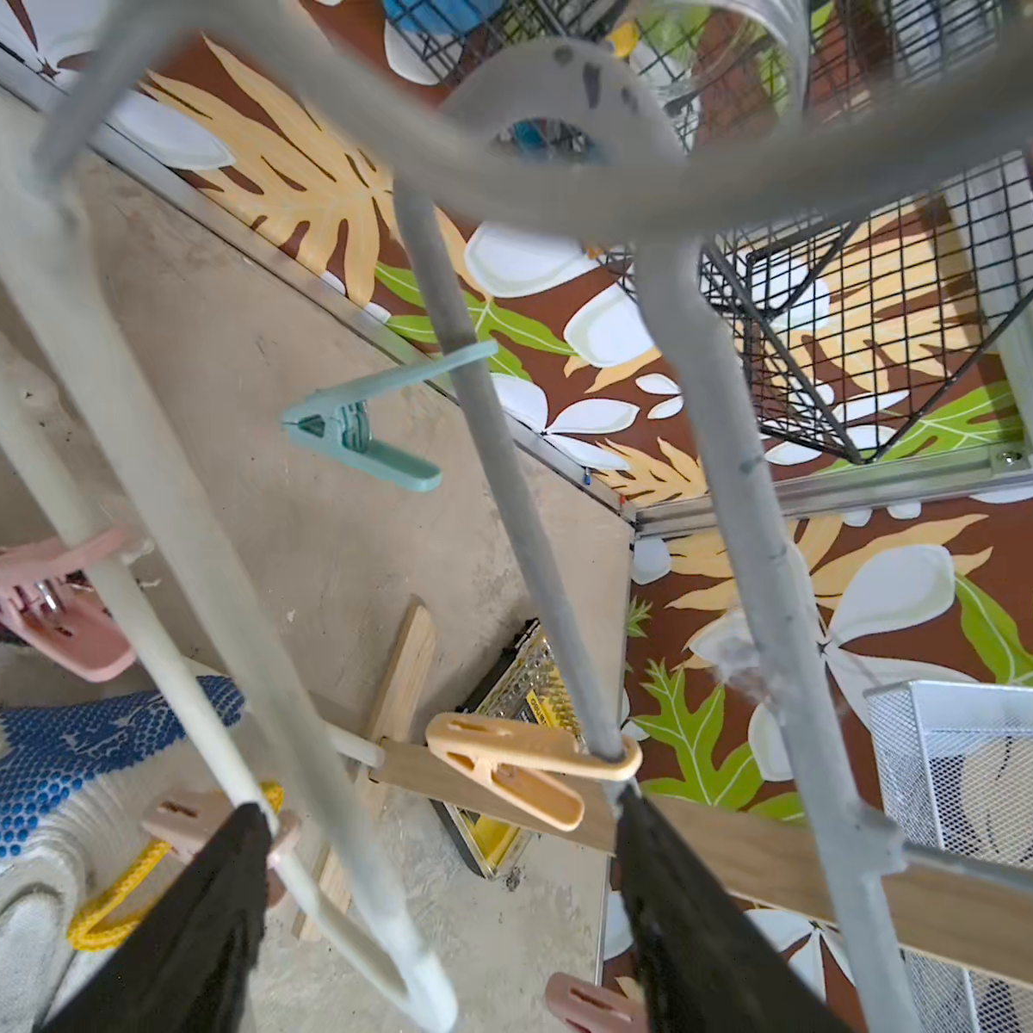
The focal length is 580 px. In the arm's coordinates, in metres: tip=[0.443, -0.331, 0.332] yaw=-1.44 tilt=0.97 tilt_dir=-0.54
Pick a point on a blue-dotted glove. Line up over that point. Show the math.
Blue-dotted glove: pixel (60, 759)
Where the gripper would land: (70, 710)
Error right in the picture ≈ -0.008 m
Error up in the picture ≈ -0.018 m
Picture right, in the arm's axes = (cos(yaw), sin(yaw)) = (cos(-1.44), sin(-1.44)) = (0.130, -0.991)
Picture up, in the arm's axes = (-sin(yaw), cos(yaw)) = (0.991, 0.130)
Move = error right * picture right + error up * picture up = -0.008 * (0.130, -0.991) + (-0.018) * (0.991, 0.130) = (-0.019, 0.006) m
Target = tip + move = (0.443, -0.331) + (-0.019, 0.006) = (0.424, -0.325) m
Length of the move = sqrt((-0.019)^2 + 0.006^2) = 0.01992 m
Lined up before the move (within 0.02 m)? 0.01992 < 0.02, so yes
